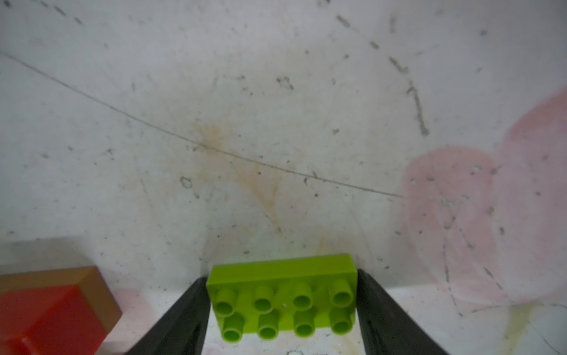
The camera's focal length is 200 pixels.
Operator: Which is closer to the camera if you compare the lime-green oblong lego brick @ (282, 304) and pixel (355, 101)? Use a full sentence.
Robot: Of the lime-green oblong lego brick @ (282, 304) and pixel (355, 101), the one in front from the camera's view is pixel (355, 101).
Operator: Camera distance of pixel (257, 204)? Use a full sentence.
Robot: The depth of pixel (257, 204) is 0.081 m.
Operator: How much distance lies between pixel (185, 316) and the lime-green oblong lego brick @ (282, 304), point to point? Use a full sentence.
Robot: A straight line from pixel (185, 316) to the lime-green oblong lego brick @ (282, 304) would be 0.040 m long.
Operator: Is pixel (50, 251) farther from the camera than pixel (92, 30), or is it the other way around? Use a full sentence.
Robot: Comparing pixel (50, 251) with pixel (92, 30), the object at greater depth is pixel (50, 251).
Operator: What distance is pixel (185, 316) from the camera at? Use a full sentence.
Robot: In this image, the depth of pixel (185, 316) is roughly 0.074 m.
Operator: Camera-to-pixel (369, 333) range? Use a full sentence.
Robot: The distance from the camera to pixel (369, 333) is 0.086 m.
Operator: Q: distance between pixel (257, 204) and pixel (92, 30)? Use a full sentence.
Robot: The actual distance between pixel (257, 204) and pixel (92, 30) is close to 0.074 m.
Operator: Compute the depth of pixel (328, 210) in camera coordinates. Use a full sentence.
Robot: Relative to the camera, pixel (328, 210) sits at a depth of 0.083 m.
